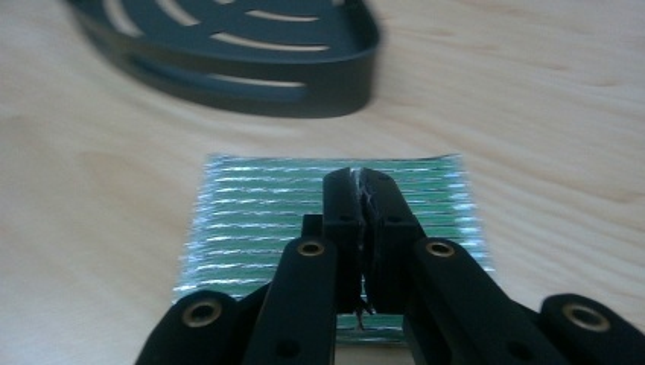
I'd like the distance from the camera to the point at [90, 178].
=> 0.177 metres
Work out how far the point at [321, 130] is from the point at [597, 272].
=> 0.155 metres
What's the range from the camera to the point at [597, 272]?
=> 0.152 metres
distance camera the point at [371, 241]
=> 0.081 metres
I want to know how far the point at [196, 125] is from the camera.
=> 0.200 metres
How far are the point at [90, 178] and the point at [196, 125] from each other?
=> 0.063 metres
